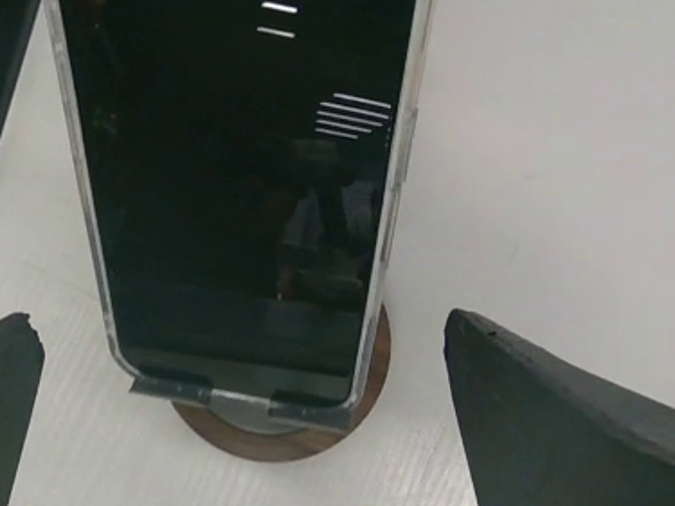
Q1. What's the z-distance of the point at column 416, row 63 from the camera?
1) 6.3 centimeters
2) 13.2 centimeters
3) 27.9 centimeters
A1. 2)

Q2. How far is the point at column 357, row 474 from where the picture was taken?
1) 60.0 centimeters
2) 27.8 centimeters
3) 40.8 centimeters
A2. 2)

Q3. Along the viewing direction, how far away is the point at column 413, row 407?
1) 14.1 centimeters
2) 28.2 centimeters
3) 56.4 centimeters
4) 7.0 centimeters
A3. 2)

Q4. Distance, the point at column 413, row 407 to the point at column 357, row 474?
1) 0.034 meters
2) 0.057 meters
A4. 1)

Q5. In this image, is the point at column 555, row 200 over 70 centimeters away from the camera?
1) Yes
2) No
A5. 2)

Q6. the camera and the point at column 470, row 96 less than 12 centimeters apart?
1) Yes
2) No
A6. 2)

